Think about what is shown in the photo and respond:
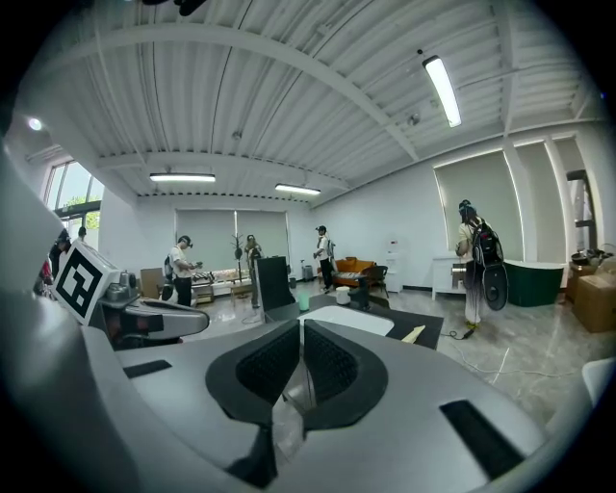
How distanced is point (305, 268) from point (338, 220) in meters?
1.893

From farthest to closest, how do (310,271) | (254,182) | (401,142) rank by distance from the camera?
(310,271)
(254,182)
(401,142)

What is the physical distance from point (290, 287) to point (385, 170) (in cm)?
397.5

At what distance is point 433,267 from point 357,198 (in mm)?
2605

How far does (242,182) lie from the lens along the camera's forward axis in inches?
130.64

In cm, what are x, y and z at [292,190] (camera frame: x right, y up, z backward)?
(-31.2, 134.5, -320.6)

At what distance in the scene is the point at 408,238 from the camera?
9.258ft

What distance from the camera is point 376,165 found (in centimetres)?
293.2

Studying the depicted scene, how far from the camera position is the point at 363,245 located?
3.803 meters

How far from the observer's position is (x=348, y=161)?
2794 millimetres

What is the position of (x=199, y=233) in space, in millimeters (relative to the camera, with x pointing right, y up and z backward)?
(-3031, 440, -3644)

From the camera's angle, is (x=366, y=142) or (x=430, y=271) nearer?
(x=366, y=142)

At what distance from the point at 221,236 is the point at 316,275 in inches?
132.04

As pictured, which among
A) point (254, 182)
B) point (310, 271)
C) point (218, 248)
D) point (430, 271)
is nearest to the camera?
point (430, 271)

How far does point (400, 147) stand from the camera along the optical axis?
2.218 m

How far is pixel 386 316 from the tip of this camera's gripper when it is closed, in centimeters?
70.5

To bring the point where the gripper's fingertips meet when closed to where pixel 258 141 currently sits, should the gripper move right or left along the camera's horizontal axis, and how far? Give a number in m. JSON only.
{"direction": "left", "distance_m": 0.735}

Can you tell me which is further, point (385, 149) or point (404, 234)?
point (404, 234)

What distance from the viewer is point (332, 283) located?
13.231ft

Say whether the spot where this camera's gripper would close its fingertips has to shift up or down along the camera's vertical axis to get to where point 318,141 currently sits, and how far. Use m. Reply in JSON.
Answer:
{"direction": "up", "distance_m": 1.867}

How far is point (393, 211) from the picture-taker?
306.9cm

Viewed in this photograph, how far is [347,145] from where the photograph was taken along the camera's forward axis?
227.3 centimetres

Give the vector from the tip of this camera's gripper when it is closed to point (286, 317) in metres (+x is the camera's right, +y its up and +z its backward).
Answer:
(-0.098, -0.320, -0.644)

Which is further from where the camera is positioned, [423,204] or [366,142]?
[423,204]

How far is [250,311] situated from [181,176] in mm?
2803

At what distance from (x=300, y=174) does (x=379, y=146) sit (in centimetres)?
170.2

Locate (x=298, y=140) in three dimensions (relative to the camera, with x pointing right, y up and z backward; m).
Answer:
(-0.113, 1.785, -2.077)
